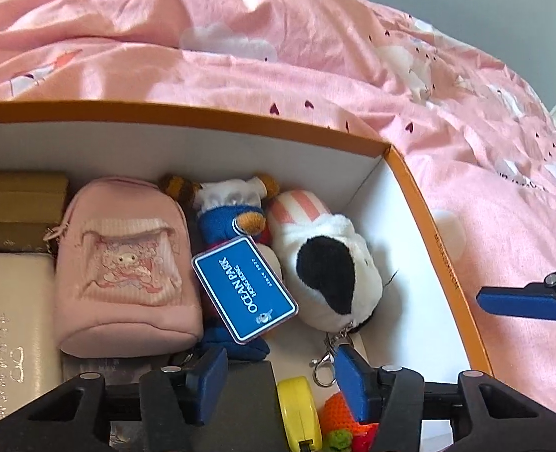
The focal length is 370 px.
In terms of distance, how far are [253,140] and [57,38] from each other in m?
0.315

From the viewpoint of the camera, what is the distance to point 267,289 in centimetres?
19.2

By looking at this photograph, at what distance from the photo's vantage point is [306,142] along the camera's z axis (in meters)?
0.238

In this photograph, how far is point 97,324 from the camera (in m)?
0.161

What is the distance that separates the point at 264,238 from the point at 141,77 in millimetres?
221

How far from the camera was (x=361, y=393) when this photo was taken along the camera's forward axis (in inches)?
3.96

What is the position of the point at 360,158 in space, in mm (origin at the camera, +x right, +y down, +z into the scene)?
(58, -49, 260)

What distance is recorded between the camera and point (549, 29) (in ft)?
4.527

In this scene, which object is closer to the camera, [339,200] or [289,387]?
[289,387]

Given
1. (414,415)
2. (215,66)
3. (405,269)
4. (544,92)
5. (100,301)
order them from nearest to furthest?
(414,415), (100,301), (405,269), (215,66), (544,92)

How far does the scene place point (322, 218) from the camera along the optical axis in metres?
0.244

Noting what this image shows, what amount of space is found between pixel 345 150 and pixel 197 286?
13.4cm

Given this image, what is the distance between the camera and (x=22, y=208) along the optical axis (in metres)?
0.180

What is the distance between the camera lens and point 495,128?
0.635 metres

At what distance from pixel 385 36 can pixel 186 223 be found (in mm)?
528

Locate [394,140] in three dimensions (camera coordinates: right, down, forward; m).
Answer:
(0.129, -0.098, 0.397)

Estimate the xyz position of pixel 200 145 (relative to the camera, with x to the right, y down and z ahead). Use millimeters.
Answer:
(-47, -50, 222)

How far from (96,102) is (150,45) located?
253 mm

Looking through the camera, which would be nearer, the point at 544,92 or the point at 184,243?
the point at 184,243

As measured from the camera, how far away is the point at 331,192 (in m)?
0.284

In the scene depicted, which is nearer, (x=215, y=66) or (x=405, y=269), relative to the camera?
(x=405, y=269)

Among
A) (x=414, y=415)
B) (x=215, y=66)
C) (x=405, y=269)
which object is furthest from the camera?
(x=215, y=66)

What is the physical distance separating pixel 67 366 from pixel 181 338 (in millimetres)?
70
